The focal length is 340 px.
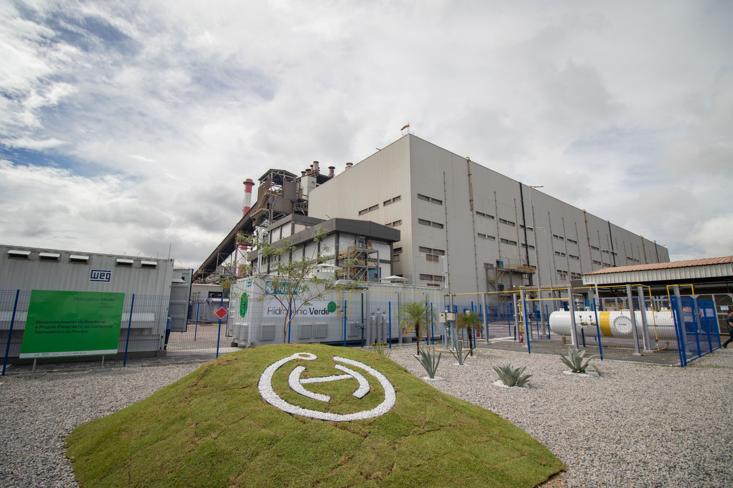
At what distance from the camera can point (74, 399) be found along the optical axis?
23.1 ft

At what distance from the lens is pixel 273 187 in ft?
177

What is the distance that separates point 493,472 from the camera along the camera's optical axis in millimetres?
3613

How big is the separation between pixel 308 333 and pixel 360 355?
948 cm

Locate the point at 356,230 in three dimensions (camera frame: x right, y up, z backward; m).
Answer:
(-1.02, 1.33, -33.81)

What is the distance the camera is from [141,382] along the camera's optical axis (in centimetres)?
864

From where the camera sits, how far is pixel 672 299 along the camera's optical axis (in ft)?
35.1

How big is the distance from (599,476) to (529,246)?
2048 inches

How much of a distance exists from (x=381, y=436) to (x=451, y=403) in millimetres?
1699

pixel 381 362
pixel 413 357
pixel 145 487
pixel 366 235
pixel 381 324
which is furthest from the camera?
pixel 366 235

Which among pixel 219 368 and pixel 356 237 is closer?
pixel 219 368

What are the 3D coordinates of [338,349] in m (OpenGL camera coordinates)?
(-0.48, -1.80, -5.72)

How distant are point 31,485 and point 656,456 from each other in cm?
738

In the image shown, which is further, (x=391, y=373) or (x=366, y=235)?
(x=366, y=235)

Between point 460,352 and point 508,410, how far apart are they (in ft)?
17.3

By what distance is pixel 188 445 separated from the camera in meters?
3.29

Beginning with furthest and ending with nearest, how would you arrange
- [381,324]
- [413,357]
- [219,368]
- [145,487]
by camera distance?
[381,324] > [413,357] > [219,368] > [145,487]

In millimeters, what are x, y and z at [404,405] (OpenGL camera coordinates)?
(488, -2104, -4363)

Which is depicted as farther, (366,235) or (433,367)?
(366,235)

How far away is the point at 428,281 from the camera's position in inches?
1433

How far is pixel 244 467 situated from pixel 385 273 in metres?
32.8

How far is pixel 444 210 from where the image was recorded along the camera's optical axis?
39281 millimetres

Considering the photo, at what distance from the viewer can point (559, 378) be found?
367 inches
